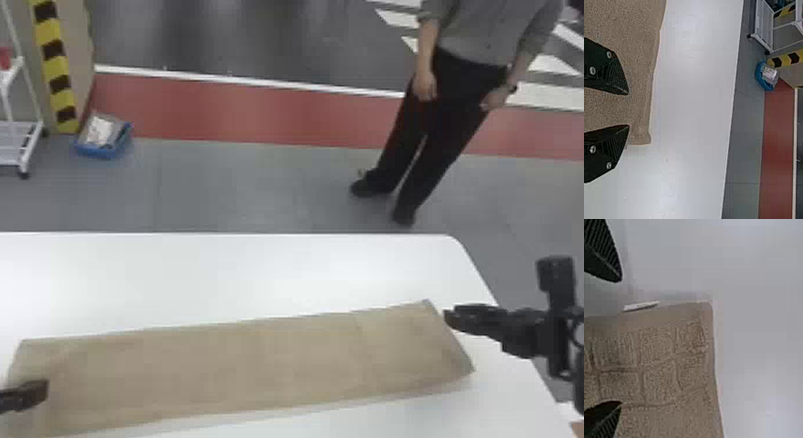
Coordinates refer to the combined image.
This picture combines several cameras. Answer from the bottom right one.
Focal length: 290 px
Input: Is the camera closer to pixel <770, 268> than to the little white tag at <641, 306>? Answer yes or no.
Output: no
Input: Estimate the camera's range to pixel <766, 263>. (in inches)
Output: Approximately 10.3in.
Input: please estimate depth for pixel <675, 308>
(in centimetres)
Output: Around 22.8cm.
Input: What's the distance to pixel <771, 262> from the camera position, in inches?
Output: About 10.4in from the camera.
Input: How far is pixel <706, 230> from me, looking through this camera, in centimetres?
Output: Depth: 23.3cm.
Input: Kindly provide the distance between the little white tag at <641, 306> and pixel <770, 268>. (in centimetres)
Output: Around 12.5cm, point to point.
